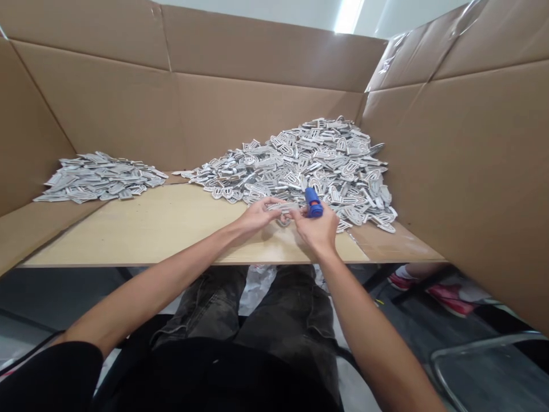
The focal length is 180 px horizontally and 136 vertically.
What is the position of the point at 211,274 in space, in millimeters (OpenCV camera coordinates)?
(-157, 224, 434)

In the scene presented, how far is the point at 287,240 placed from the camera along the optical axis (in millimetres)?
433

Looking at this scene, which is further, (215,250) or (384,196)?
(384,196)

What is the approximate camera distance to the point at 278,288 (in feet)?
1.826

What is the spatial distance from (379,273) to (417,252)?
1.486ft

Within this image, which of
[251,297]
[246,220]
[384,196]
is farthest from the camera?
[251,297]

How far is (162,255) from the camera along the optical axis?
1.139 ft

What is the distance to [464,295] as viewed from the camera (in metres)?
1.122

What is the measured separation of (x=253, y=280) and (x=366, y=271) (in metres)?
0.810

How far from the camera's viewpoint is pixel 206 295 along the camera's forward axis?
39.8 cm

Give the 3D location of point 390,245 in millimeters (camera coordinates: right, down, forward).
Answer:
(277, 127, 463)

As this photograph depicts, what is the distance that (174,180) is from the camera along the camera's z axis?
26.32 inches

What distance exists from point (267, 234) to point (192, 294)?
0.833 ft

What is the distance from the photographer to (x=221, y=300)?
401 mm

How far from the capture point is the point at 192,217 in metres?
0.458

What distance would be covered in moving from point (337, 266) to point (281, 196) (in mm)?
339

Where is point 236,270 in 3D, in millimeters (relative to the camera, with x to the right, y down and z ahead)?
(-106, 233, 487)

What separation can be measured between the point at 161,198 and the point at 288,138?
0.535m

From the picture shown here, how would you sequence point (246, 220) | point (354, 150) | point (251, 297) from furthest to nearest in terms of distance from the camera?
1. point (251, 297)
2. point (354, 150)
3. point (246, 220)

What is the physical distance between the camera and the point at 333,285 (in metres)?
0.315

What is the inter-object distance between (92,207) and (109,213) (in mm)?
70

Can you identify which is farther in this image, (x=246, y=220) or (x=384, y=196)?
(x=384, y=196)
